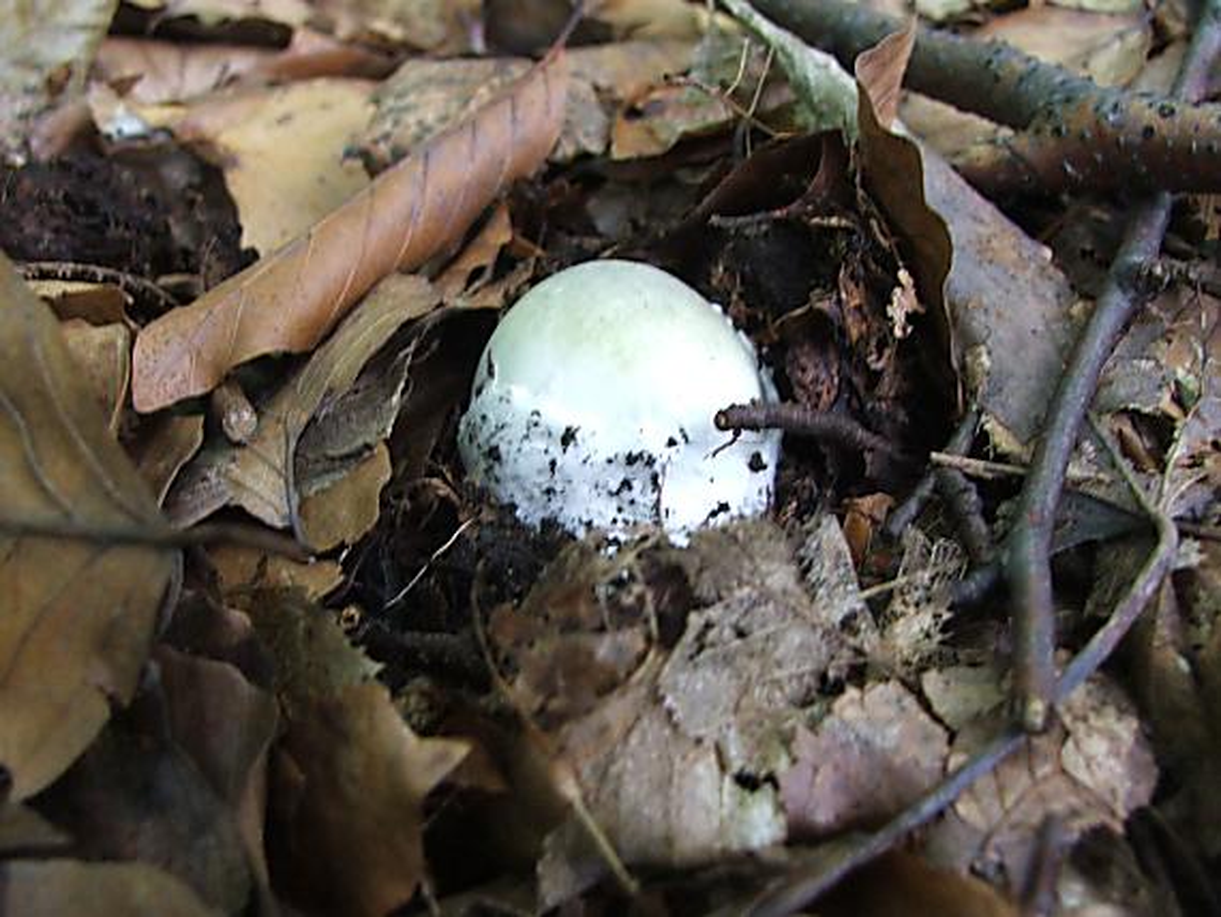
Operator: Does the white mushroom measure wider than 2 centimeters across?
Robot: yes
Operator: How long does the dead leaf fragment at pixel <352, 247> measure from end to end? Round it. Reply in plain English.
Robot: Roughly 7 centimeters at its longest.
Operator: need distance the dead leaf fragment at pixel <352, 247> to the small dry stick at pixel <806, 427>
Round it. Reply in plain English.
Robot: Around 7 centimeters.
